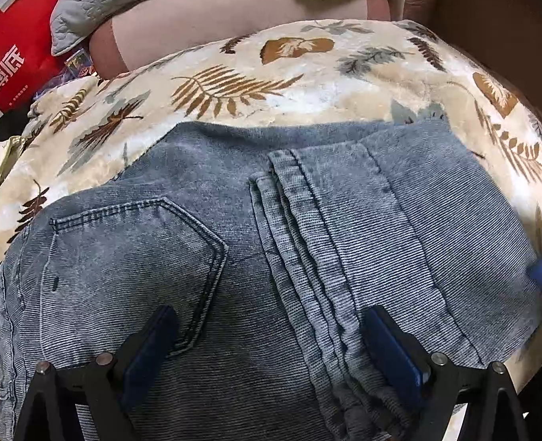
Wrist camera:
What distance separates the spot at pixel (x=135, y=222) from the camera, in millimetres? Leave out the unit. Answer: 141
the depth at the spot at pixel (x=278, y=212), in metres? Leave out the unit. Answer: 0.141
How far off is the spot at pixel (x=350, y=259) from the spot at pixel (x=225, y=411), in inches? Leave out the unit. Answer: 3.8
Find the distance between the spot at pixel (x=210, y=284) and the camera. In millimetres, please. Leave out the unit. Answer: 124
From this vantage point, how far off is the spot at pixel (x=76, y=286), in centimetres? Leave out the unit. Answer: 10.9
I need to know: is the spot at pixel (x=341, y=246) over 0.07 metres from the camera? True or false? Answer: True.
